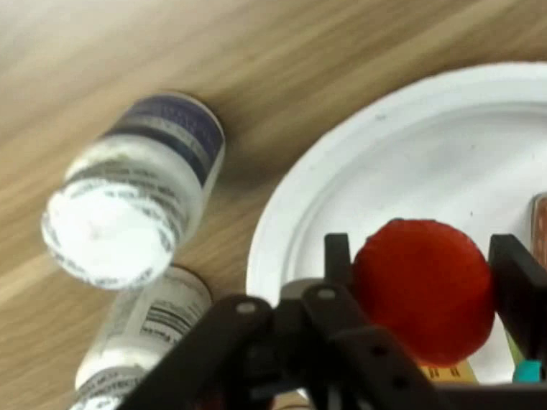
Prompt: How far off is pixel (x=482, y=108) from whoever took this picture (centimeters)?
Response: It's about 20.5 cm away.

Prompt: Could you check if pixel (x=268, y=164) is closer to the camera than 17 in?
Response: Yes.

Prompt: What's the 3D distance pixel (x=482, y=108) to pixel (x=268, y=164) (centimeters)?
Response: Looks like 9.6 cm.

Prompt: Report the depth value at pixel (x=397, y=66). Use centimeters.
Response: Its depth is about 21.5 cm.

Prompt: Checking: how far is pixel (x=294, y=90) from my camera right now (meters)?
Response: Estimated at 0.224 m.

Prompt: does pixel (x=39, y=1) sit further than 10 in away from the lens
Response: No.

